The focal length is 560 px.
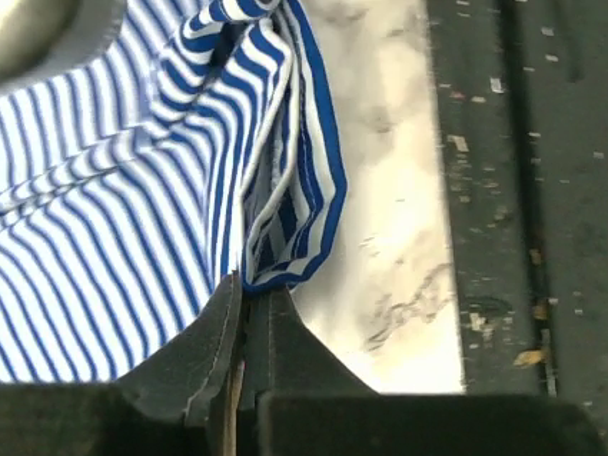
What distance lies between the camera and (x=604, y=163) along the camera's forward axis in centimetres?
18.5

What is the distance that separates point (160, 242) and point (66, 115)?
0.065m

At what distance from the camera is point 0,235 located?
0.766ft

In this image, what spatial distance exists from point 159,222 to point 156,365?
5.42 inches

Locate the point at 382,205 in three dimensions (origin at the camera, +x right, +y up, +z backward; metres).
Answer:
(0.028, 0.008, -0.203)

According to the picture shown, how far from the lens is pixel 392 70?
0.653 ft

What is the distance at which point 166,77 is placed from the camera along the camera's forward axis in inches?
7.88

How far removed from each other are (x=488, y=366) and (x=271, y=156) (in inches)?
4.21

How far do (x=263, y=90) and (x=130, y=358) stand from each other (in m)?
0.123

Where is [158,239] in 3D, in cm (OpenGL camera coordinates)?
(-5.7, -0.4, -21.8)

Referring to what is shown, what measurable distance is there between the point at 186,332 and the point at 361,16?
143 millimetres

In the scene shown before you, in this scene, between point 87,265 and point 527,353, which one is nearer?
point 527,353

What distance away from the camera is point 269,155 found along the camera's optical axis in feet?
0.561

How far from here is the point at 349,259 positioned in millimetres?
207

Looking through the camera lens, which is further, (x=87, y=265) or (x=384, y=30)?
(x=87, y=265)

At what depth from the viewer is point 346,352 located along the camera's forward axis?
8.26 inches

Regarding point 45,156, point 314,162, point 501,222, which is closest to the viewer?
point 314,162

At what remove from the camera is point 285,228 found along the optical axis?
178 mm

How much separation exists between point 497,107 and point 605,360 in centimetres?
9.2

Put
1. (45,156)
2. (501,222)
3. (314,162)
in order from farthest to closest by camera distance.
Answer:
(45,156)
(501,222)
(314,162)

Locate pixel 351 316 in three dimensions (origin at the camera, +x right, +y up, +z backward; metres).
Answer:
(0.017, -0.033, -0.209)

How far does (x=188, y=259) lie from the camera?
0.217 m

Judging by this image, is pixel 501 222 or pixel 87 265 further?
pixel 87 265
